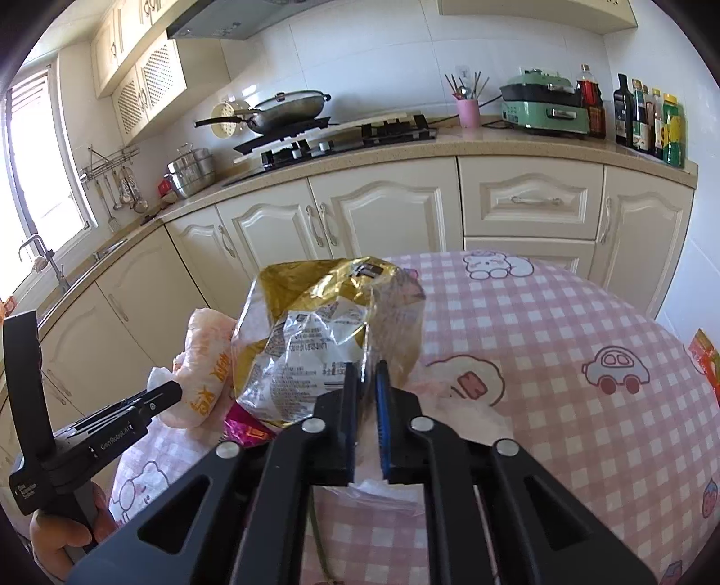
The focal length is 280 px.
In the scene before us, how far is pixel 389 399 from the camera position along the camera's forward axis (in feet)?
0.302

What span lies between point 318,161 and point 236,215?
0.379 m

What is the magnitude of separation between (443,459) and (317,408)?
4.7 centimetres

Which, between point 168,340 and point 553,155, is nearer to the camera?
point 553,155

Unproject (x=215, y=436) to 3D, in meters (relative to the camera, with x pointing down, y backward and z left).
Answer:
(0.112, -0.188, 0.122)

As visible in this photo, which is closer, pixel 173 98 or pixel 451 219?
pixel 451 219

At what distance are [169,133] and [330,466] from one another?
2.082m

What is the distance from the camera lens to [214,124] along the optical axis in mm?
1149

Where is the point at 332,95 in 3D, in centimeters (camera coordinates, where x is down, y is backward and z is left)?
(-91.4, -98.0, 13.5)

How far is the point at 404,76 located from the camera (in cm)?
85.4

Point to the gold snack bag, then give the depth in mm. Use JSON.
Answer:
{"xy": [314, 341], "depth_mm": 130}

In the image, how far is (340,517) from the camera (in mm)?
128

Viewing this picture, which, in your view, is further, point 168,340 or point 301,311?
point 168,340

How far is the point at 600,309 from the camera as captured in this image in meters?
0.188

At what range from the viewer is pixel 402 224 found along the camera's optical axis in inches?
28.51

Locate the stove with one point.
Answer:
[333,139]

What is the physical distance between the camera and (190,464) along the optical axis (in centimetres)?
16.7

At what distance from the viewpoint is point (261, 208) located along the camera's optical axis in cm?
81.3

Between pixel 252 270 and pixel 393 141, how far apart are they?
0.695 m
